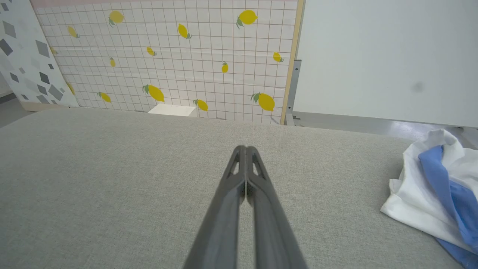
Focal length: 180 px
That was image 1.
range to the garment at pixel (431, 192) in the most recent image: 9.2 inches
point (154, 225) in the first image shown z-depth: 8.6 inches
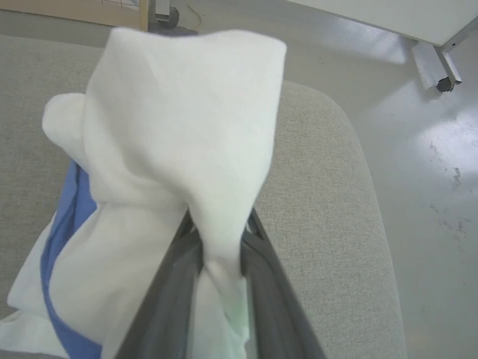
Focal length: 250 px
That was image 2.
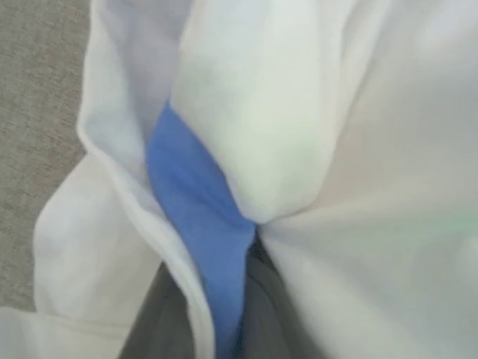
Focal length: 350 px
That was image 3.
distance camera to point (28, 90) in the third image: 4.4 inches
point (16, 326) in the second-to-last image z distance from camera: 5.1 inches
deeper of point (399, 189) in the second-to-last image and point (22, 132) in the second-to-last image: point (399, 189) in the second-to-last image
